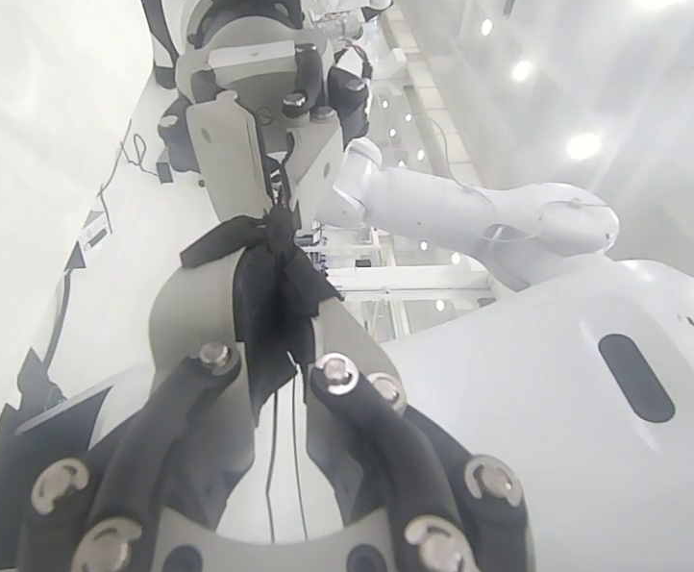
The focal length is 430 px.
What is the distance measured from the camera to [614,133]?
4.578 meters

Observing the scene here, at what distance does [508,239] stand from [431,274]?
180.86 inches

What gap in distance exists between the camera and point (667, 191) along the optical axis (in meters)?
4.305

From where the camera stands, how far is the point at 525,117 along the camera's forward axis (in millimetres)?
5374

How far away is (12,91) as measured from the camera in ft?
0.991

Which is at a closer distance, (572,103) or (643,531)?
(643,531)

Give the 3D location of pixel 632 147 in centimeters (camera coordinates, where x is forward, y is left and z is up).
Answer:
(447.2, -267.0, 134.7)

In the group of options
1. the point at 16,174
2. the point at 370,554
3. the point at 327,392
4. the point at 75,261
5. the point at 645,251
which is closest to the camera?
the point at 370,554

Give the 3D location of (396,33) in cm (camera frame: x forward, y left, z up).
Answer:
(621.2, -67.5, 370.4)

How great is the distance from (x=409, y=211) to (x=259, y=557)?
50.8 centimetres

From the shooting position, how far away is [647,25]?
4.075 meters

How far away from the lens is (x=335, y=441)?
8.6 centimetres

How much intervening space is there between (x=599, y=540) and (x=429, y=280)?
15.743ft

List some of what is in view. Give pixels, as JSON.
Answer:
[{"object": "zip tie", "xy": [281, 234]}]

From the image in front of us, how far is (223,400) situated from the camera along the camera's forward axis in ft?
0.282

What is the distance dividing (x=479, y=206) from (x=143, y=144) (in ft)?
6.950

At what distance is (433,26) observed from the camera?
19.952 feet

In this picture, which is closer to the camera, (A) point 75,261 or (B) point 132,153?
(A) point 75,261
